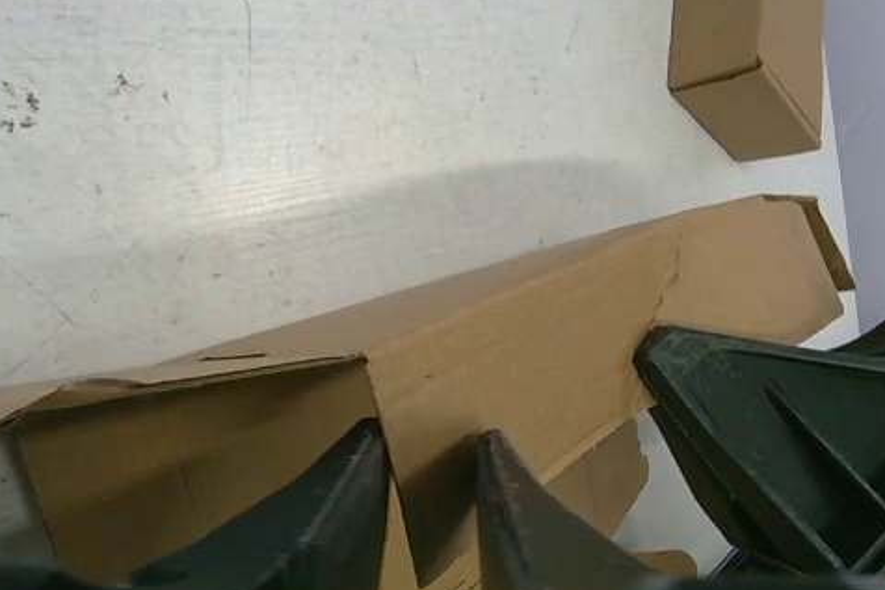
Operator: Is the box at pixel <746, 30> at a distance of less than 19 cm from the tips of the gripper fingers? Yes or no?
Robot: No
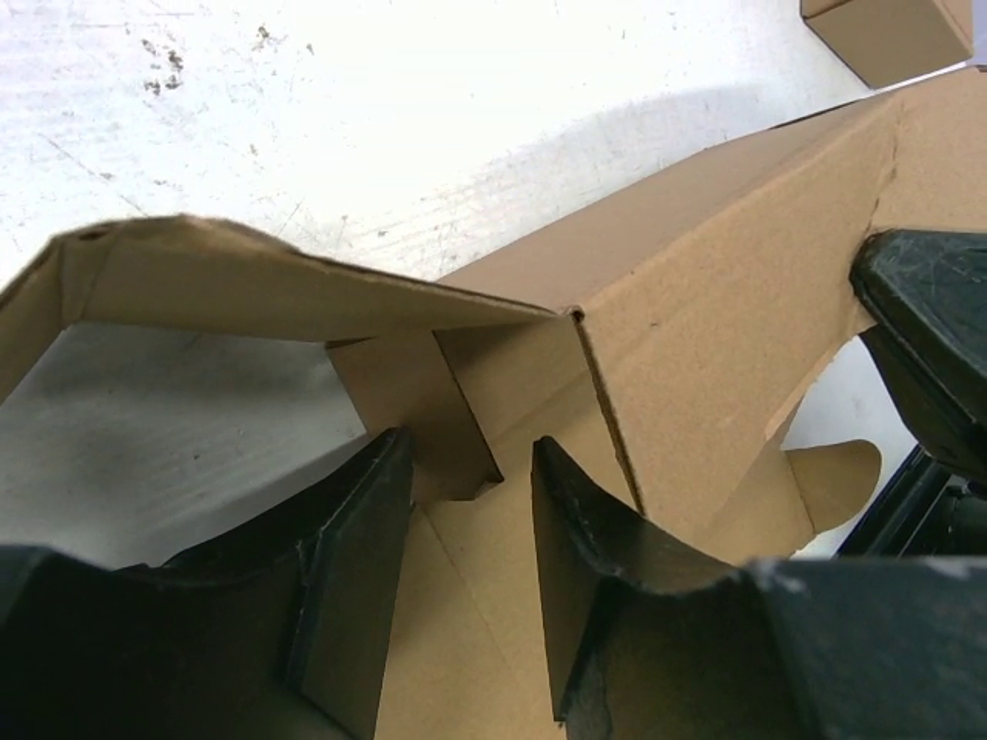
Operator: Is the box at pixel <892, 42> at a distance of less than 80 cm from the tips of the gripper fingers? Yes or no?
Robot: Yes
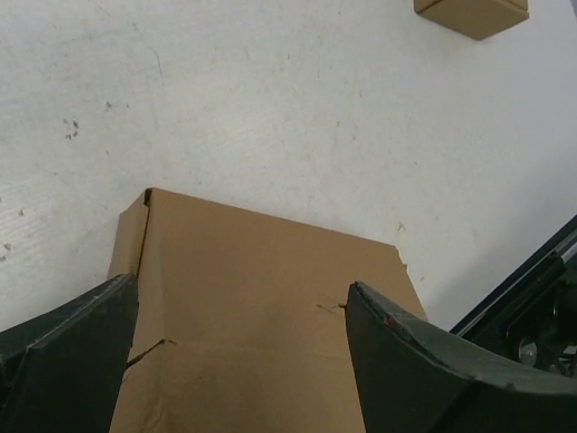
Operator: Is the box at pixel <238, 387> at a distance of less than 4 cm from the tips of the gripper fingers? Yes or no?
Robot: No
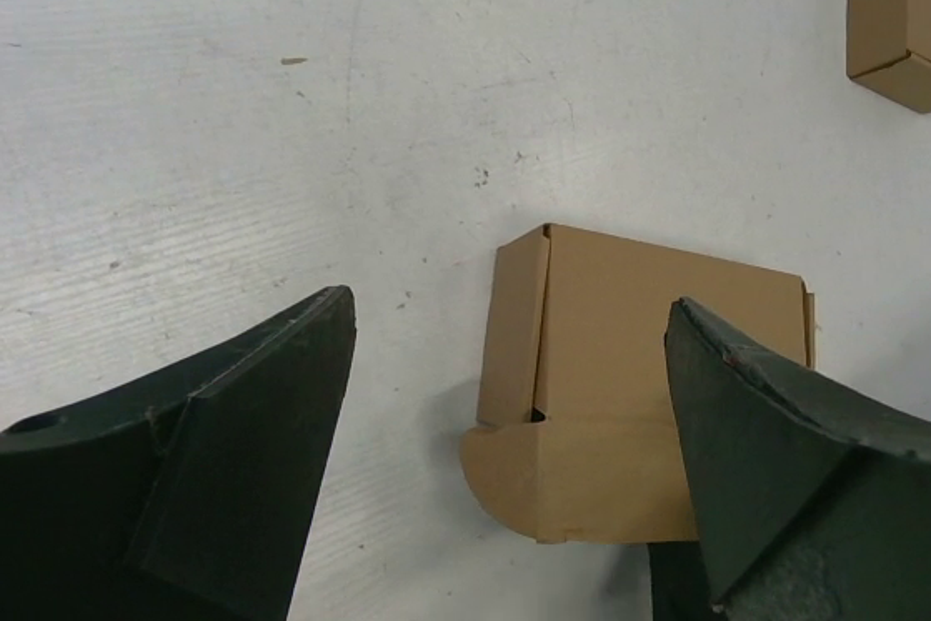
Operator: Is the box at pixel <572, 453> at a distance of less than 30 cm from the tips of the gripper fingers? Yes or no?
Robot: Yes
